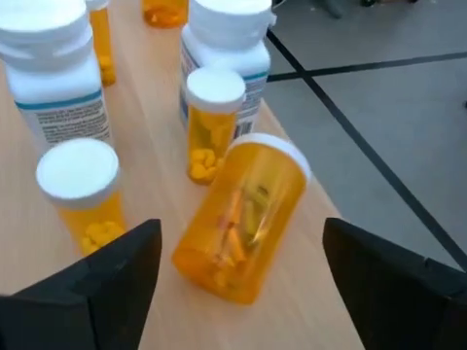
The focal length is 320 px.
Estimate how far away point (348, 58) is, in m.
2.190
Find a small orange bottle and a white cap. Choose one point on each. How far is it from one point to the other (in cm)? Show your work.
Small orange bottle: at (224, 253), depth ≈ 12.0 cm
White cap: at (77, 173), depth ≈ 10.2 cm
Gap across the image ≈ 5.7 cm
Depth gap = 12.0 − 10.2 = 1.8 cm
Straight-line distance = √(gap across the image² + depth gap²) = √(5.7² + 1.8²) = 6.0 cm
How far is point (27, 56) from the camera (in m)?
0.119
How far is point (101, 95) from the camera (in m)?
0.141
